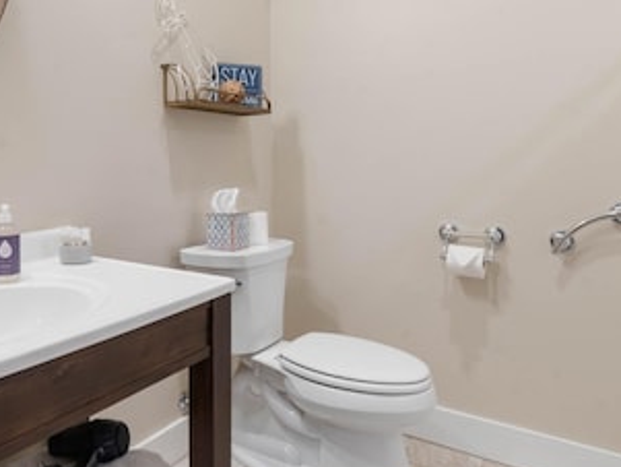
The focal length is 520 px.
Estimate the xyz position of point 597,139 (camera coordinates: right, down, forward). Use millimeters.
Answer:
(864, -311, 1777)

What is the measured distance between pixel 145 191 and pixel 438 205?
1069mm

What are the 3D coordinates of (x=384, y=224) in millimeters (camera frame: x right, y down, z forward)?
(260, -51, 2100)

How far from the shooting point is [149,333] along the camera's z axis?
35.2 inches

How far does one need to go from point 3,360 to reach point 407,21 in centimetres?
181

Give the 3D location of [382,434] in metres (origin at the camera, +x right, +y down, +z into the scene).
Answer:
(0.18, 0.57, 1.65)

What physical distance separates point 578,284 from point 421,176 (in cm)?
59

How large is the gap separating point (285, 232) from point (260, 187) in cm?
24

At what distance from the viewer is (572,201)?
183 centimetres

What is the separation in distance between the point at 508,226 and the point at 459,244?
17 centimetres

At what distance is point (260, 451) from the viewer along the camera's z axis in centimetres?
185

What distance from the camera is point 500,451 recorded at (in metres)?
2.03

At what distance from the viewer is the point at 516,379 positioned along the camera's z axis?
1.99m

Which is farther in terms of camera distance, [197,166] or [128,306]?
[197,166]

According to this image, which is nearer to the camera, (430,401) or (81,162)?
(81,162)

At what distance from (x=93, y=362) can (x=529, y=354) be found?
5.18 feet

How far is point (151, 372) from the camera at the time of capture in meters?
0.91

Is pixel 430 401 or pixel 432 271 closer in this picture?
pixel 430 401

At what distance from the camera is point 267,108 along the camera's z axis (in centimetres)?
191

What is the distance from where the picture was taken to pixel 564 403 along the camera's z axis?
1936mm

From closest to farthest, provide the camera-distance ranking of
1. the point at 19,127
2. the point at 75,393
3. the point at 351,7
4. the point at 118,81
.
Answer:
the point at 75,393, the point at 19,127, the point at 118,81, the point at 351,7

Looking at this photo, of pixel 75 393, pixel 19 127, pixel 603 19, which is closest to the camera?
pixel 75 393

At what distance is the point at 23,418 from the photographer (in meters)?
0.69
